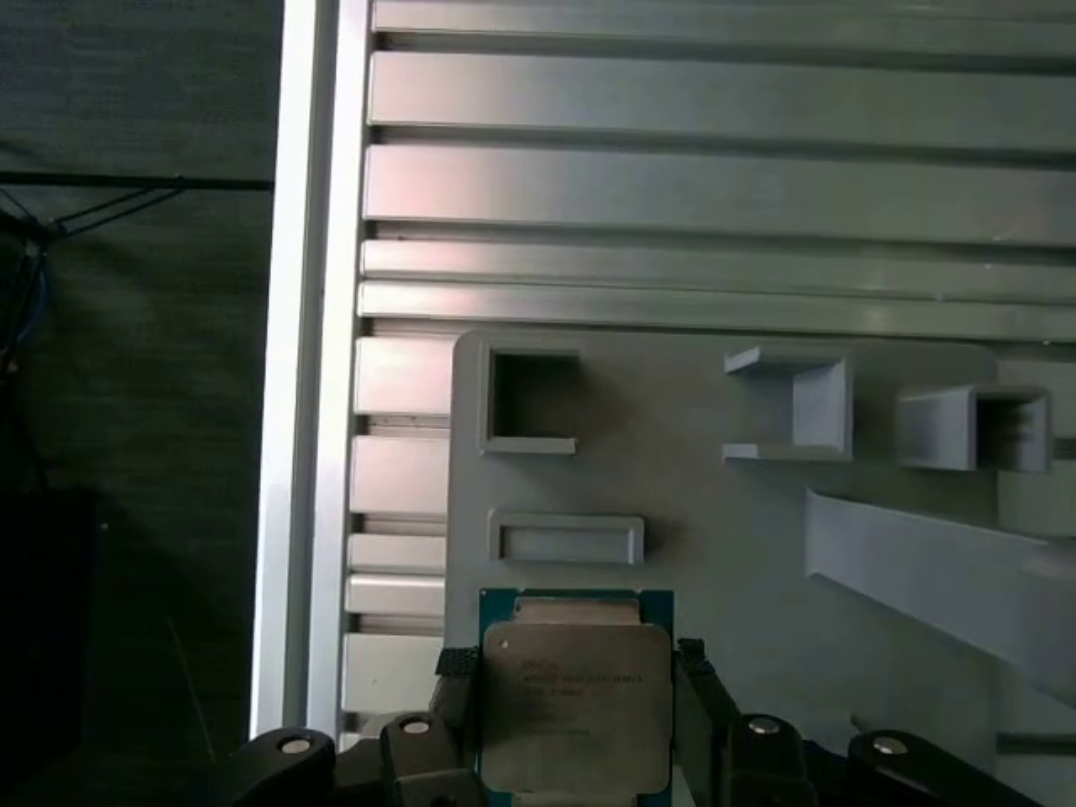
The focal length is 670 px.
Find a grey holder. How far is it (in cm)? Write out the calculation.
Position in the image: (972, 427)
Edge pixels: (974, 385), (974, 469)
Size in pixels = 469 - 385 = 84 px
True size ≈ 2.8 cm
Distance from the camera = focal length × true size / size in pixels = 670 × 2.8 / 84 = 22.3 cm
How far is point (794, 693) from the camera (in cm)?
25.9
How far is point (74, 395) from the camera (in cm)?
113.0
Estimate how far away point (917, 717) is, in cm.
25.9
